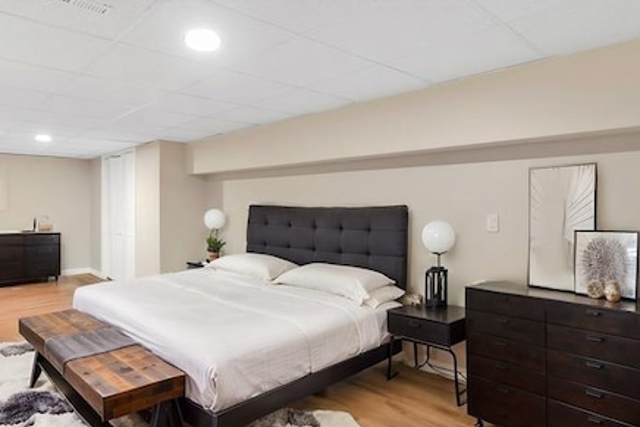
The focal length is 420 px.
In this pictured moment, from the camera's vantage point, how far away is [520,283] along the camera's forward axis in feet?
10.0

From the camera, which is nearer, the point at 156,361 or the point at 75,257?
the point at 156,361

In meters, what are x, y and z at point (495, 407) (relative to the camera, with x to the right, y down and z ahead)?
(1.02, 1.15, 2.66)

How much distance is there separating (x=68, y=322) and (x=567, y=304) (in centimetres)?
314

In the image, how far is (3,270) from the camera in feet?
20.5

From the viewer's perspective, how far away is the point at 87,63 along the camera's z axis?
239 cm

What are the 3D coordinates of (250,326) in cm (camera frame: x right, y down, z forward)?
(-43, 67, 249)

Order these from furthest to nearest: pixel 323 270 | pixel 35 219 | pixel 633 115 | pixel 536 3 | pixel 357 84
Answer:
pixel 35 219, pixel 323 270, pixel 357 84, pixel 633 115, pixel 536 3

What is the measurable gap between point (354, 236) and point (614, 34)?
2.30 m

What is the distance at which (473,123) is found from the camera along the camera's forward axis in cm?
296

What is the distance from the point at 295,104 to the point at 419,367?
2.44 m

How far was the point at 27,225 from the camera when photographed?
6921mm

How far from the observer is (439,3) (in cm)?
185

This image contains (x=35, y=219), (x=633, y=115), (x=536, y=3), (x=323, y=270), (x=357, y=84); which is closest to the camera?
(x=536, y=3)

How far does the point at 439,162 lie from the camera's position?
350cm

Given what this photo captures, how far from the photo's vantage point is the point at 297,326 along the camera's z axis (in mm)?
2629

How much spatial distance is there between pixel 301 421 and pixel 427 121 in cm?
224

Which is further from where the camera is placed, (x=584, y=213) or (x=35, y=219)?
(x=35, y=219)

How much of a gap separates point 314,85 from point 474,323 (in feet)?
6.27

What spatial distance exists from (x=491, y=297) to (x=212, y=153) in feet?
12.0

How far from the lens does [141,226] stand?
566 centimetres

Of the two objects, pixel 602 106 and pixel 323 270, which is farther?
pixel 323 270

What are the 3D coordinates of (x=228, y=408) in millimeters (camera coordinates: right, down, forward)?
(-474, 987, 2112)
